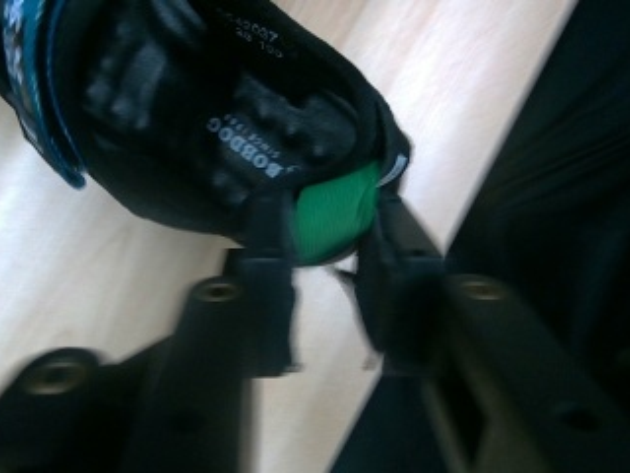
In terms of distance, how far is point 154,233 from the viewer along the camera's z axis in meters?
0.17

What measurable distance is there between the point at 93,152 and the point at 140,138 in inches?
0.53

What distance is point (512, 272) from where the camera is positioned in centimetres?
27.4

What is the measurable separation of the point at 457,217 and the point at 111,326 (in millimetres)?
154

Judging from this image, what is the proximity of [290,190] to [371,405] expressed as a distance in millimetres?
176

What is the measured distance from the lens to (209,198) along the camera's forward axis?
11.8cm

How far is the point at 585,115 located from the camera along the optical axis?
282mm

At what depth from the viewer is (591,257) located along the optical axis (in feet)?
0.85

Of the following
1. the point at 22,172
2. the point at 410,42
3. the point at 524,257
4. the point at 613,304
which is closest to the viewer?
the point at 22,172

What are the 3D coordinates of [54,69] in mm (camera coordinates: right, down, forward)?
(-61, -39, 96)

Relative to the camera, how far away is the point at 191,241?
0.570 ft

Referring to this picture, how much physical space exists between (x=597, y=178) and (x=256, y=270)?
0.28 meters

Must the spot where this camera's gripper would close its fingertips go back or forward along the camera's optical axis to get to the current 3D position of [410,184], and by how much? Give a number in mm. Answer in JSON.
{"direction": "forward", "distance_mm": 79}

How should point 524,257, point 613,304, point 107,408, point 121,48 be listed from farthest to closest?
point 524,257, point 613,304, point 121,48, point 107,408

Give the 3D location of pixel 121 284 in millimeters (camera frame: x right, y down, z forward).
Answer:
(-79, 20, 170)

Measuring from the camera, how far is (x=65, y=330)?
0.17m

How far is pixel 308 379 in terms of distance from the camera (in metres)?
0.18

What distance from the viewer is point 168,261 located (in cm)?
17.3

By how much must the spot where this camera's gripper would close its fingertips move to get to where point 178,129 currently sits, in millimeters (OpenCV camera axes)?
(-36, -24, 5)

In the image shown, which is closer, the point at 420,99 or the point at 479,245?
the point at 420,99

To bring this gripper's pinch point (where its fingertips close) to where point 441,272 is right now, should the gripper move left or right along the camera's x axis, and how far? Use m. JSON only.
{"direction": "right", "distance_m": 0.025}

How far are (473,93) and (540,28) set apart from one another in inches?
1.68

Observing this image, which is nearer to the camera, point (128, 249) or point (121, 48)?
point (121, 48)

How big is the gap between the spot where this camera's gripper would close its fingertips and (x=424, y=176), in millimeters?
95

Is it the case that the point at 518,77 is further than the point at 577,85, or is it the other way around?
the point at 577,85

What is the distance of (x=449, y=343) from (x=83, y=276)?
149 mm

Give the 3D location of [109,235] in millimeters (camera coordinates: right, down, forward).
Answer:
(-83, 0, 169)
